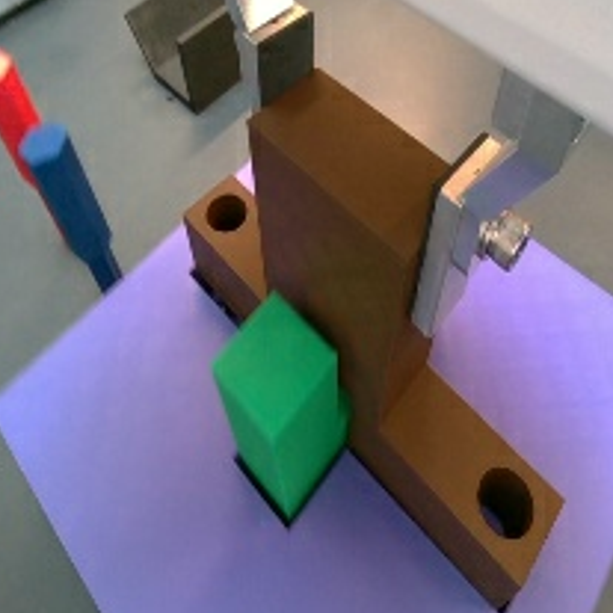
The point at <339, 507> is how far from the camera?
18.3 cm

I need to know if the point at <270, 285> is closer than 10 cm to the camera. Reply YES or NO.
NO

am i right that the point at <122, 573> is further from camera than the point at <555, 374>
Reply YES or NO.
NO

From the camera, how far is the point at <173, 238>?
25.3 cm

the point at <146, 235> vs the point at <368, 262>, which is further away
the point at <146, 235>

